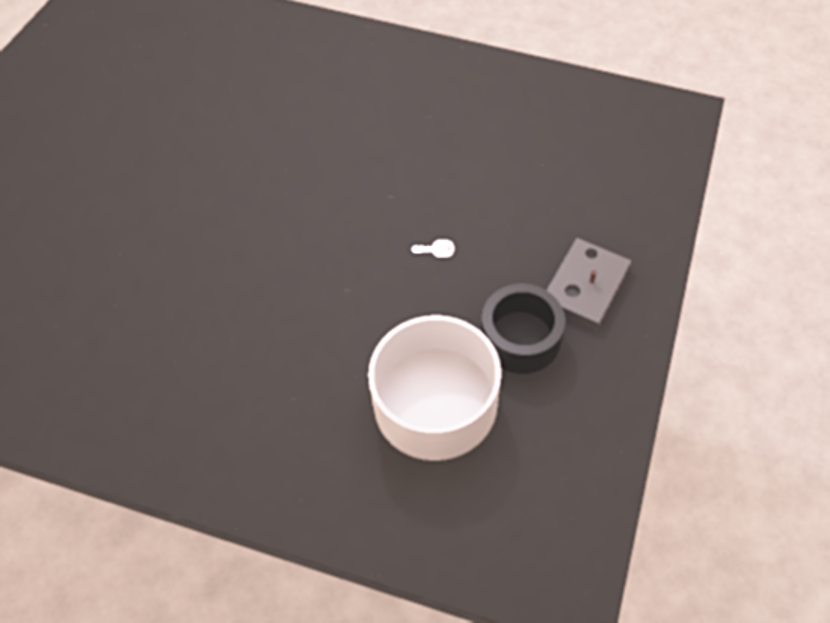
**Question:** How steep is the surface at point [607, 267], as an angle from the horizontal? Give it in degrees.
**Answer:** 0 degrees

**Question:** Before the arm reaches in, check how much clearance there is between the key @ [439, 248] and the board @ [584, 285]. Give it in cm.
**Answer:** 13.7 centimeters

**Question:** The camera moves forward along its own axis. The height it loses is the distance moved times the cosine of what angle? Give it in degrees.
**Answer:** 32 degrees

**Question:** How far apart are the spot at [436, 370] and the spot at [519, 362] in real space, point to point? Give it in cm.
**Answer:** 10.0 centimeters

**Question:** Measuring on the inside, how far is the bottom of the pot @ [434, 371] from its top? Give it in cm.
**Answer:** 6.9 centimeters

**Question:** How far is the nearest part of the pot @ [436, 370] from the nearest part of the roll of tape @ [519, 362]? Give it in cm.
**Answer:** 1.4 centimeters

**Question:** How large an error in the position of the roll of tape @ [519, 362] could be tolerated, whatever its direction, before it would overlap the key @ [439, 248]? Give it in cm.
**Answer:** 10.3 centimeters

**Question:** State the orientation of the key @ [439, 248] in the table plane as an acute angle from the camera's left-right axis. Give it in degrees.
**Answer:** 0 degrees

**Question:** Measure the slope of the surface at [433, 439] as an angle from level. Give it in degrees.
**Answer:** 90 degrees

